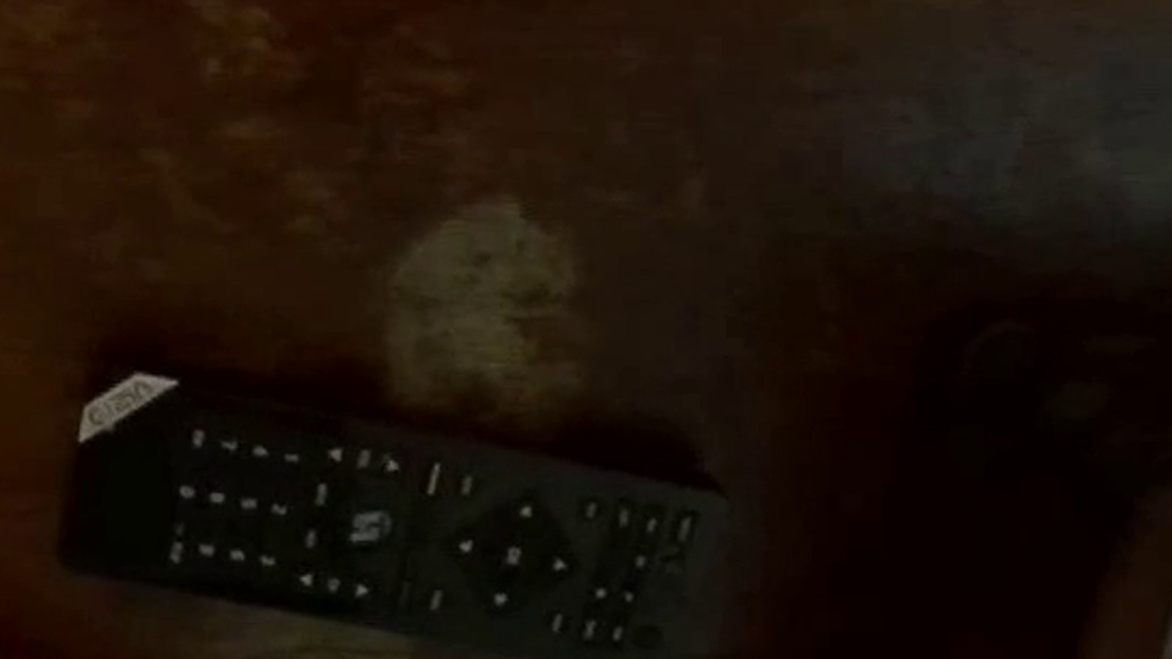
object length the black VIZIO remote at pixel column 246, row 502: 16 cm
